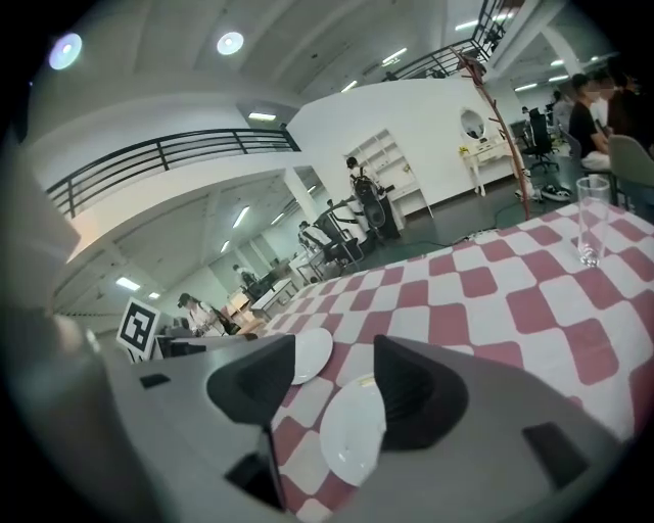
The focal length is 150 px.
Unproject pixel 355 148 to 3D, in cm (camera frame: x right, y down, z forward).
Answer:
(46.1, -239.3, 284.5)

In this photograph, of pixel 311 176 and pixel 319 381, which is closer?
pixel 319 381

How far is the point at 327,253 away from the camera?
2334mm

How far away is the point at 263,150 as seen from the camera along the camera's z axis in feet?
9.531

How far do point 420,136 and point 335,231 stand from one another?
253.8cm

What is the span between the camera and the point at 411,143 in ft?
7.895

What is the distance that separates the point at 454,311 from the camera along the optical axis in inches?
8.75

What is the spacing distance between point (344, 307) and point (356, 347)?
0.494ft

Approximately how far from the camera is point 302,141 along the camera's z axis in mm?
3351

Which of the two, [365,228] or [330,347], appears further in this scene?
[365,228]

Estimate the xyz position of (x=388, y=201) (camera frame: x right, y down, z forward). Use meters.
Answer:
(0.959, -1.028, 2.496)

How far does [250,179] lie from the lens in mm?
2506

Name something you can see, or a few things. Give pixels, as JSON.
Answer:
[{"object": "clear drinking glass", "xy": [590, 222]}]

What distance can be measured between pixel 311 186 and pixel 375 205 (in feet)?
13.188

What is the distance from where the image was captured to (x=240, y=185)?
9.316 feet

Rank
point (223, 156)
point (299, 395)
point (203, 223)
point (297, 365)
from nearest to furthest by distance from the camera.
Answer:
1. point (299, 395)
2. point (297, 365)
3. point (223, 156)
4. point (203, 223)

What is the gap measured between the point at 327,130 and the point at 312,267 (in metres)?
3.150

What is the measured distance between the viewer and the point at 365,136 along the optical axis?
106.19 inches
